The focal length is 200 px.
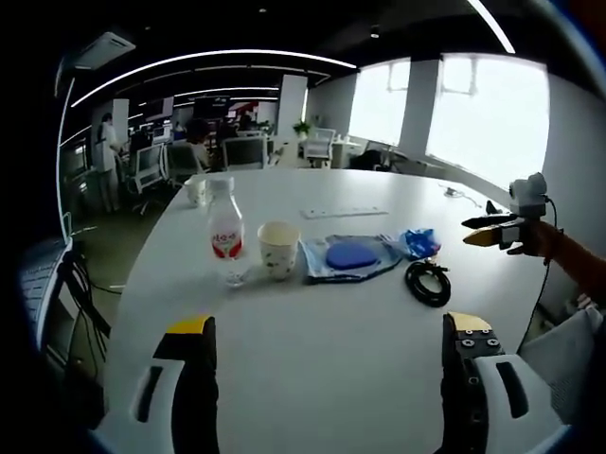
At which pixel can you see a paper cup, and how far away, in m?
(276, 249), 0.289 m

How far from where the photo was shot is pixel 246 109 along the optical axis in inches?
201.50

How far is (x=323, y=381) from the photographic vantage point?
0.622 feet

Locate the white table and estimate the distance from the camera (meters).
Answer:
(313,379), 0.191 meters

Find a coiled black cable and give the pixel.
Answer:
[426,283]

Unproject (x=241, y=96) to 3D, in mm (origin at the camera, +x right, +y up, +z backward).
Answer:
(-2544, 4277, -4826)

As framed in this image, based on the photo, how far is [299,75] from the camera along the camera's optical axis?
4237 millimetres

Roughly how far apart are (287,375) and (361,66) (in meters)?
5.125

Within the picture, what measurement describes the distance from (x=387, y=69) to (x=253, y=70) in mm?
3506

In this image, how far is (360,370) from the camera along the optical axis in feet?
0.674

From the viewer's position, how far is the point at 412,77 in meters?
2.301

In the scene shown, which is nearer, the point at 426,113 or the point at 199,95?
the point at 426,113

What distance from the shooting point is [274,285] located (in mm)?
321

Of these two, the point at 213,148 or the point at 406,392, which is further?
the point at 213,148

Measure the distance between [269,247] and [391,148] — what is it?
302.4 centimetres

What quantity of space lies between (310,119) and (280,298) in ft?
21.732

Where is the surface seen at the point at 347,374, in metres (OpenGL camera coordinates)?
(0.031, -0.173, -0.200)

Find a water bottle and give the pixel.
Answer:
(224,231)

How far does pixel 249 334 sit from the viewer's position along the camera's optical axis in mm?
233

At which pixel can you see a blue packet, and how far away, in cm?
[418,241], 45.9 cm

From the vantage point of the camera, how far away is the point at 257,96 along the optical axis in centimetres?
497.9

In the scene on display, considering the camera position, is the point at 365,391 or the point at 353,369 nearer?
the point at 365,391
